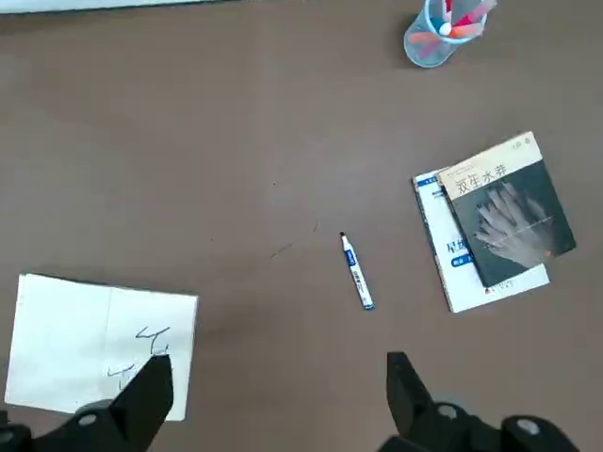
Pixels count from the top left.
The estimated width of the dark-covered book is 16.4 centimeters.
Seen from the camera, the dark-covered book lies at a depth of 58.8 centimeters.
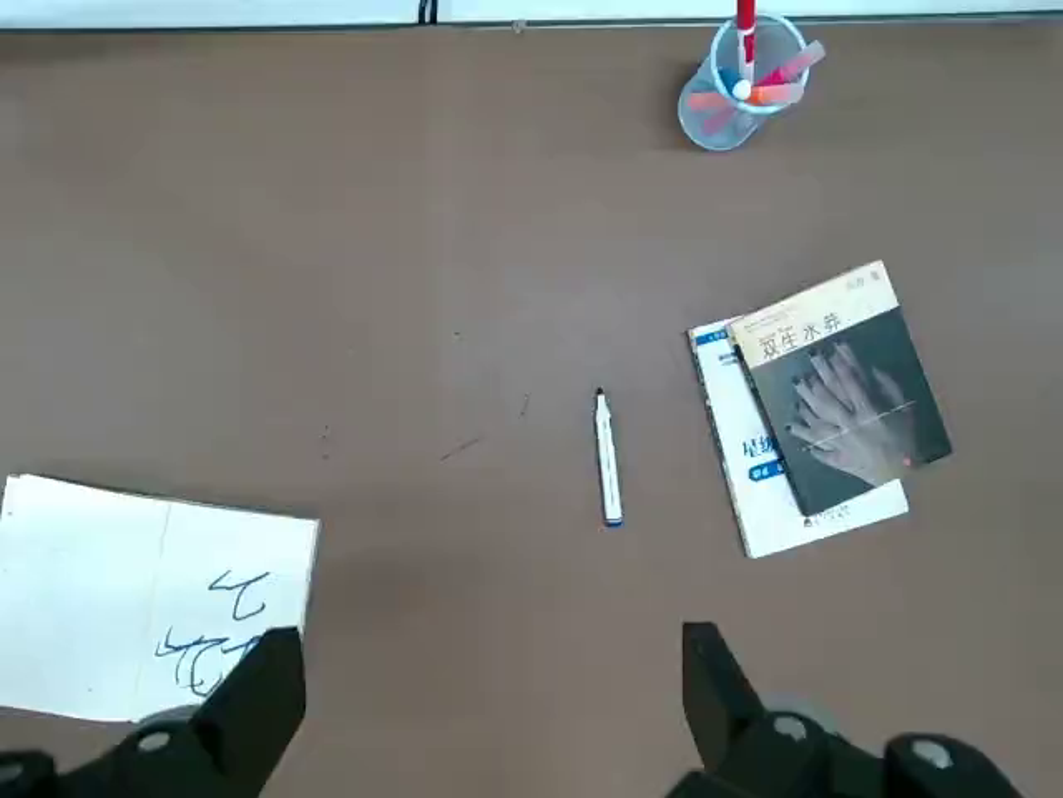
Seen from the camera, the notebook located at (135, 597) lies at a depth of 60.2 centimeters.
